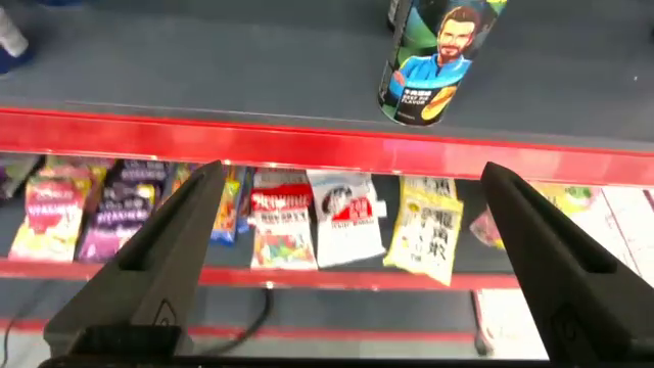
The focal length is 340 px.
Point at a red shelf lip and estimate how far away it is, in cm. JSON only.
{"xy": [307, 138], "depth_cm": 30.8}
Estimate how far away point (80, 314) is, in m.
0.07
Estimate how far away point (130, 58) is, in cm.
34.0
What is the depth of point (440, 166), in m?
0.33
